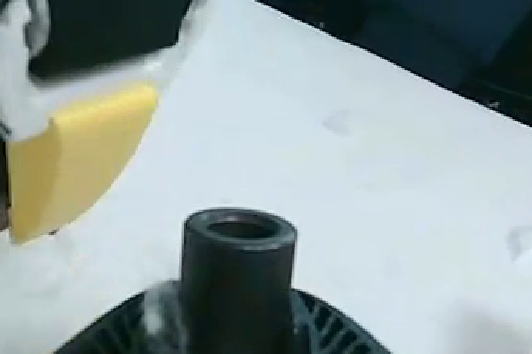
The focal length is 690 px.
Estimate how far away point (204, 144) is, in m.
0.337
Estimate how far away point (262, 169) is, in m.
0.335
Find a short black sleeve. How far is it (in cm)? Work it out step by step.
Position in the image: (237, 322)
Opposite edges: (178, 321), (292, 330)
Size in the image = sqrt((292 - 178)^2 + (330 - 321)^2) = 114 px
Actual size ≈ 2.0 cm
Depth = focal length * actual size / size in the image = 690 * 2.0 / 114 = 12.1 cm
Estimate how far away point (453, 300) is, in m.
0.302
